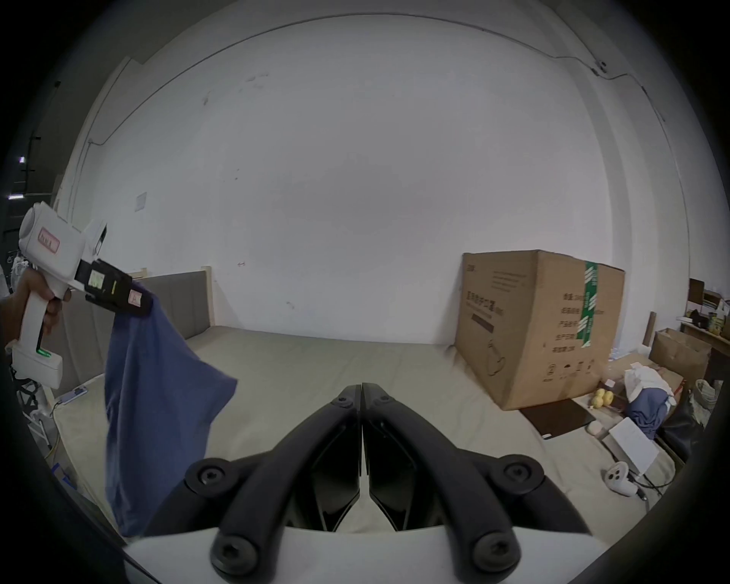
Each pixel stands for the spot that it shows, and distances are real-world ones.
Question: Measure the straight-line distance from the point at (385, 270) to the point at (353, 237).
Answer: 9.5 inches

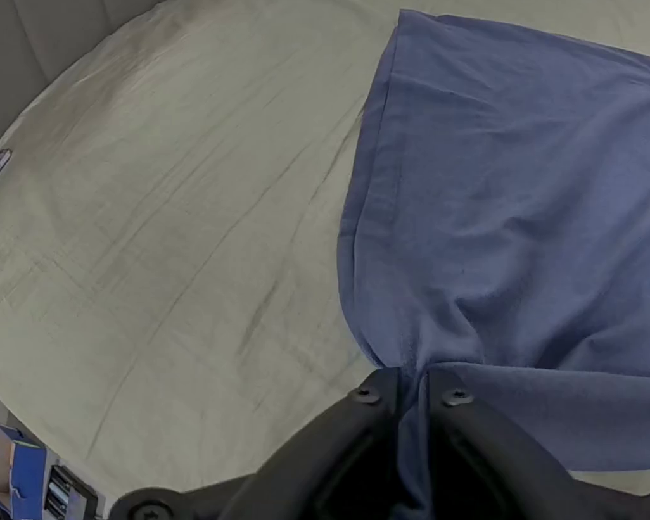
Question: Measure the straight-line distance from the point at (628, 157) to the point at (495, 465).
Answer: 10.5 inches

